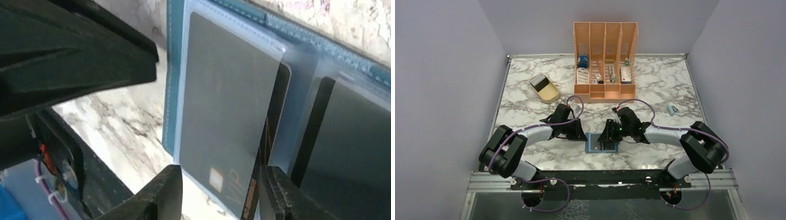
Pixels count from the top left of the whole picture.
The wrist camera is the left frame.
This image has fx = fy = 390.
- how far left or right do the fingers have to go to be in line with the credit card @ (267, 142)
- right 1.8 cm
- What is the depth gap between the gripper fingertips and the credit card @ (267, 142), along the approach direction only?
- 1.0 cm
